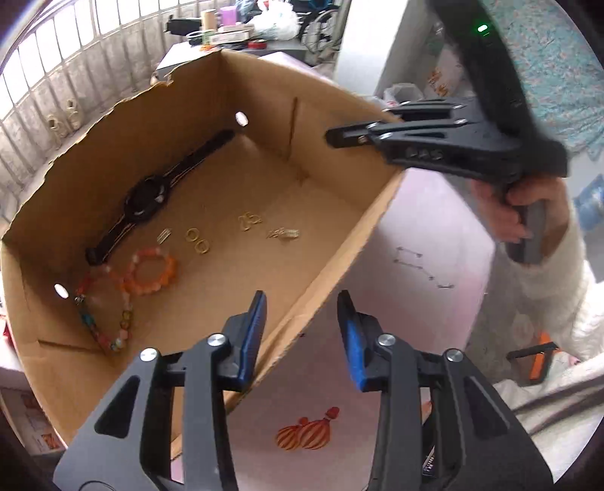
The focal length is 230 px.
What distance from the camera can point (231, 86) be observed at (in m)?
0.21

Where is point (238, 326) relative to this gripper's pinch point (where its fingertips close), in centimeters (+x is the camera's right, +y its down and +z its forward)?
(-2.6, 0.0, -4.3)

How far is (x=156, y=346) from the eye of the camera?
0.16 m

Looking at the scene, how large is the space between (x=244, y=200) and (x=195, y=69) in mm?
156

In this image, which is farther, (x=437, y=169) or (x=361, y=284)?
(x=361, y=284)

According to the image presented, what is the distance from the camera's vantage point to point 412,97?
105.6cm

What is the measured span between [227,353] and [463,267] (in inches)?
10.71

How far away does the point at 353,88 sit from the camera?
1.09 meters

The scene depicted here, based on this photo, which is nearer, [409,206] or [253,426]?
[253,426]

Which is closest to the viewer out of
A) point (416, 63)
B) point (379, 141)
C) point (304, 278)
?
point (379, 141)

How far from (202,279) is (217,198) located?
0.282 feet

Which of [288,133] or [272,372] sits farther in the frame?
[288,133]

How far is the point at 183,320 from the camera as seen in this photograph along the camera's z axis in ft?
0.56

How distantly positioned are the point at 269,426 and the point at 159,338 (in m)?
0.12

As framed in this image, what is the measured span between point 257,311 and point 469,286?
0.25 meters

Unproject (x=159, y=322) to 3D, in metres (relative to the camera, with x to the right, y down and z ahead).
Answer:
(-0.126, 0.072, 0.168)

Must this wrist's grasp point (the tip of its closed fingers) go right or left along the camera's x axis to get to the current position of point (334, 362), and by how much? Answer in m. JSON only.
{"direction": "right", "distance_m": 0.027}

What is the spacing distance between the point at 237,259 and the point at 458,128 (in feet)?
0.64

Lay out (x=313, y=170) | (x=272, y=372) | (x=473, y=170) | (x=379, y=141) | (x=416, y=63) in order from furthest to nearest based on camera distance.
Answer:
(x=416, y=63) > (x=313, y=170) > (x=272, y=372) > (x=379, y=141) > (x=473, y=170)

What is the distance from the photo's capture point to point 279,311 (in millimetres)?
187

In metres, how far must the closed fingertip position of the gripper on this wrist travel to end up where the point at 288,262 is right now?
0.08

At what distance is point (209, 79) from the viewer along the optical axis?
0.19 m

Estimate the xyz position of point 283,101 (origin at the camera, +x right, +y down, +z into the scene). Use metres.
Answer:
(-0.019, -0.133, 0.194)

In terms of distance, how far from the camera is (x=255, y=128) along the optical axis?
25.1 centimetres

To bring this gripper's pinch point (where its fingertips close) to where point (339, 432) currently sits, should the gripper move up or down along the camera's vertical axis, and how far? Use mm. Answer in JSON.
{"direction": "down", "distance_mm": 130}

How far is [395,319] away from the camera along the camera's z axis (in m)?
0.20

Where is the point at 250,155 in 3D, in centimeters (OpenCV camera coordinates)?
(-6.2, -10.0, 25.8)
